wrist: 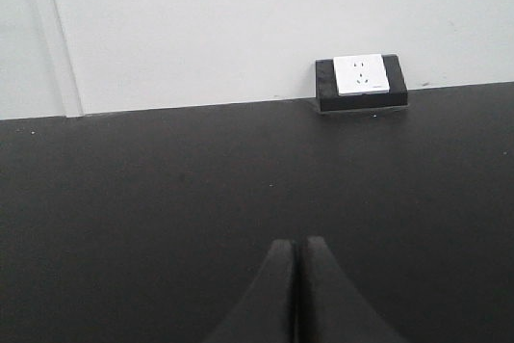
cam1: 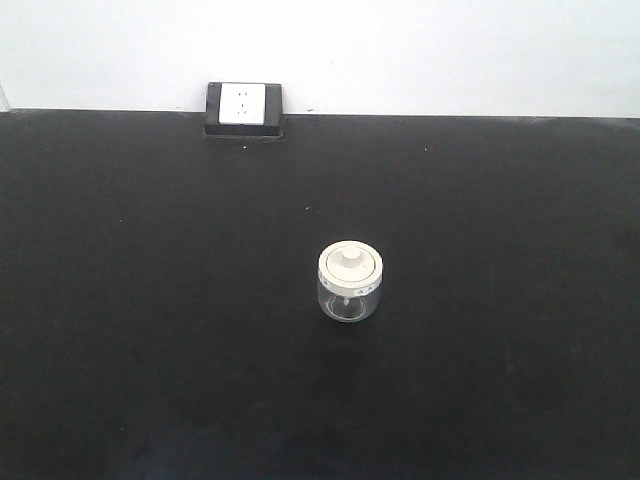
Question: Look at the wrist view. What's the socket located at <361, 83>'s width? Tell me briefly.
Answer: The socket located at <361, 83>: about 8.4 centimetres.

